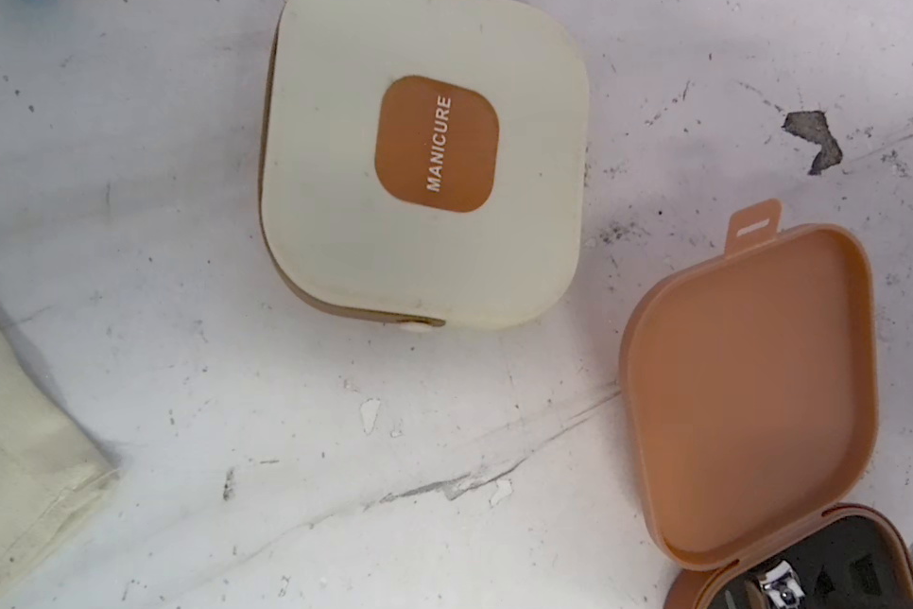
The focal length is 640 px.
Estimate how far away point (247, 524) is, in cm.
21.5
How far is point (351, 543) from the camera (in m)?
0.22
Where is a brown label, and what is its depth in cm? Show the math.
Position in the image: (439, 120)
Endpoints: (429, 206), (444, 82)
Size in the image = √((444 − 429)² + (206 − 82)²) = 125 px
True size ≈ 4.0 cm
Distance = focal length × true size / size in the image = 640 × 4.0 / 125 = 20.5 cm
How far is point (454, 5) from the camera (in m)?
0.22
